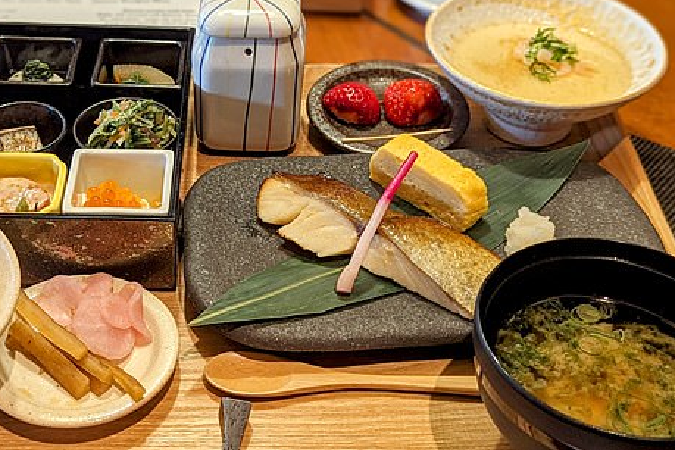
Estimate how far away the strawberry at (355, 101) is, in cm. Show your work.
Edges: (321, 102), (380, 102)
Physical size ≈ 4.0 cm
Size in the image = 380 − 321 = 59 px
Focal length ≈ 730 px
Distance = focal length × physical size ÷ size in the image = 730 × 4.0 ÷ 59 = 49.5 cm
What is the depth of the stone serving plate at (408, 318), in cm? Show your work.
Edges: (183, 258), (661, 240)
Physical size ≈ 26.9 cm
Size in the image = √((661 − 183)² + (258 − 240)²) = 478 px
Distance = focal length × physical size ÷ size in the image = 730 × 26.9 ÷ 478 = 41.1 cm
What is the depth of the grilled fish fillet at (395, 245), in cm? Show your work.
Edges: (258, 190), (482, 283)
Physical size ≈ 13.2 cm
Size in the image = √((482 − 258)² + (283 − 190)²) = 243 px
Distance = focal length × physical size ÷ size in the image = 730 × 13.2 ÷ 243 = 39.7 cm
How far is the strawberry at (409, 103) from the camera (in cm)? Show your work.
Edges: (382, 102), (443, 102)
Physical size ≈ 4.1 cm
Size in the image = 443 − 382 = 61 px
Distance = focal length × physical size ÷ size in the image = 730 × 4.1 ÷ 61 = 49.1 cm
